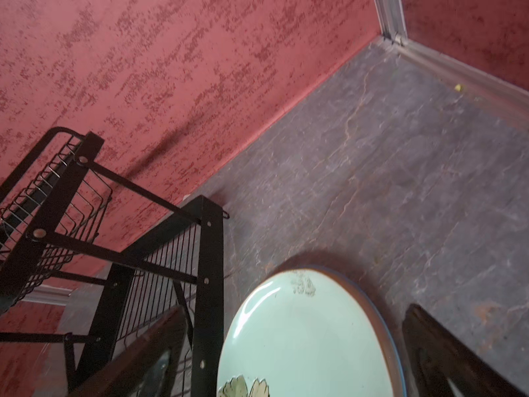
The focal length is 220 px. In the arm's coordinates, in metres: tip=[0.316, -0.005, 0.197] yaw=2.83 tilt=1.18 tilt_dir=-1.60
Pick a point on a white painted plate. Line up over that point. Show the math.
White painted plate: pixel (309, 342)
Where the gripper would land: (387, 343)
Offset right in the picture ~ -0.085 m
Offset up in the picture ~ 0.004 m
Picture right, in the arm's axes = (cos(yaw), sin(yaw)) = (cos(2.83), sin(2.83)) = (-0.952, 0.307)
Picture up, in the arm's axes = (-sin(yaw), cos(yaw)) = (-0.307, -0.952)
Move = offset right * picture right + offset up * picture up = -0.085 * (-0.952, 0.307) + 0.004 * (-0.307, -0.952) = (0.080, -0.030) m
Target = tip + move = (0.316, -0.005) + (0.080, -0.030) = (0.396, -0.035) m
Distance to move = sqrt(0.080**2 + (-0.030)**2) = 0.085 m
Lined up before moving (within 0.02 m)? 0.085 >= 0.02, so no
